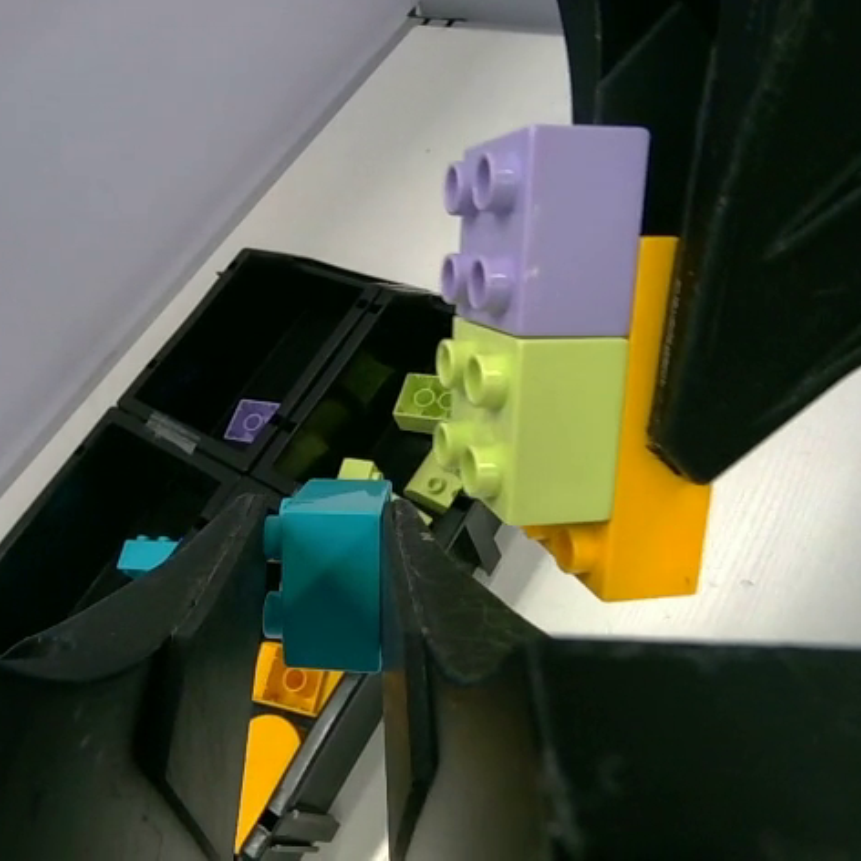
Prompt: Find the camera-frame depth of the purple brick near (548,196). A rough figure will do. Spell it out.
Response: ten centimetres

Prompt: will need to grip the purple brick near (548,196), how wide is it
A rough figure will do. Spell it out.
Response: three centimetres

